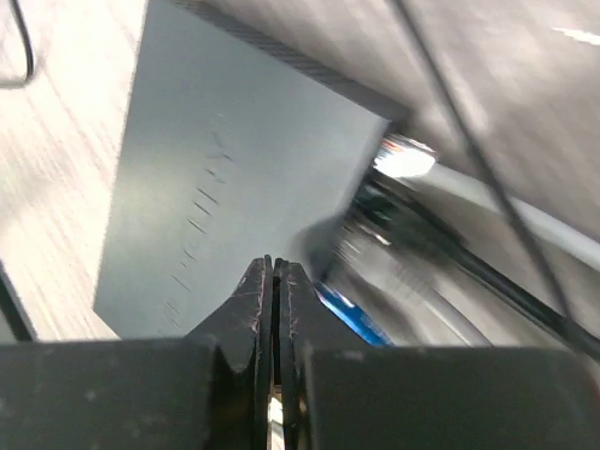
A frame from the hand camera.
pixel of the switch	(227, 167)
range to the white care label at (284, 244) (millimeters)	Not in this picture
